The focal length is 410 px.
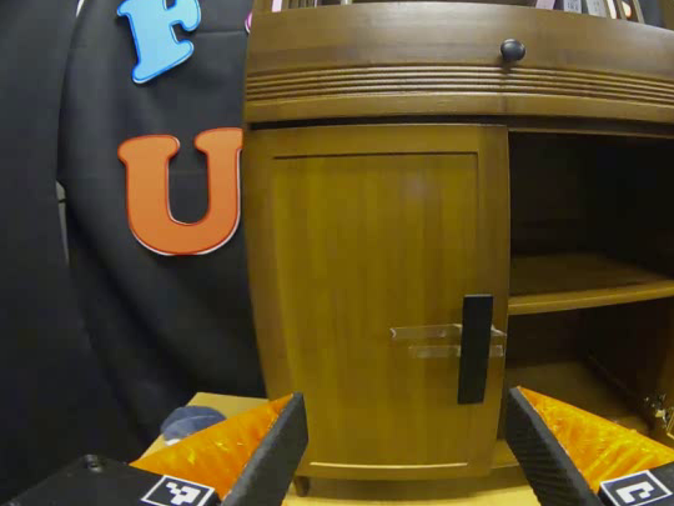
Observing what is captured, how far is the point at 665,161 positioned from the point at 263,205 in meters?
0.531

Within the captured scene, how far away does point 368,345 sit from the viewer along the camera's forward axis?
42.1 centimetres

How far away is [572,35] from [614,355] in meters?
0.618

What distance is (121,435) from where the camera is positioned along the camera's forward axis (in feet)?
2.683

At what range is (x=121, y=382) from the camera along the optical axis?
34.45 inches

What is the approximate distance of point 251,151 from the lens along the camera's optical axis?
39.4cm

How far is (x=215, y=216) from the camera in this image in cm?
82.5

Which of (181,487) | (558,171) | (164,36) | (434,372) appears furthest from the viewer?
(164,36)

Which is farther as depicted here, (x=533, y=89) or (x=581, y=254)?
(x=581, y=254)

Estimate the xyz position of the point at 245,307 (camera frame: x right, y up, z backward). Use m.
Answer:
(-0.205, -0.138, -0.860)

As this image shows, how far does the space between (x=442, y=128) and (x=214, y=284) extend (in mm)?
652

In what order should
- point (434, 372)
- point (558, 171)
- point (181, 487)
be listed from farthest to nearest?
point (558, 171) > point (434, 372) > point (181, 487)

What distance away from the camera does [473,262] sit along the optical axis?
383mm

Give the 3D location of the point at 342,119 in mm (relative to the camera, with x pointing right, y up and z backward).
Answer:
(2, 152, -381)

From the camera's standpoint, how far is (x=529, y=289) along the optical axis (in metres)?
0.442

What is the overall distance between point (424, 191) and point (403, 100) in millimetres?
107

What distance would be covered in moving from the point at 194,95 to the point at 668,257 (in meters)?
0.964

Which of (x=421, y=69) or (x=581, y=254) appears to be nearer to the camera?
(x=421, y=69)

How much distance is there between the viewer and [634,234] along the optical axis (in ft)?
1.685

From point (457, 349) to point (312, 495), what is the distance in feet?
1.255

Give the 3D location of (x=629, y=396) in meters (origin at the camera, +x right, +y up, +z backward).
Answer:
(0.478, -0.296, -0.505)

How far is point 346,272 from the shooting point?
0.407 meters
